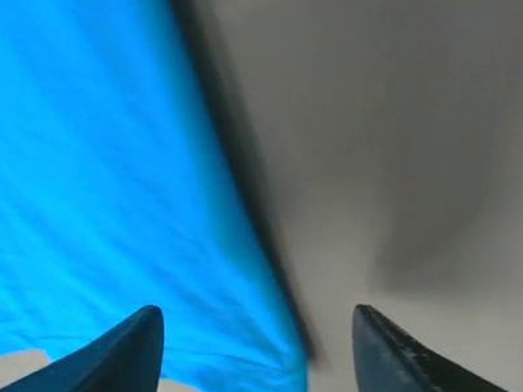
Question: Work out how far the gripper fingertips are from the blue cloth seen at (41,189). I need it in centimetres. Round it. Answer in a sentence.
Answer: The straight-line distance between the gripper tips and the blue cloth is 8 centimetres.

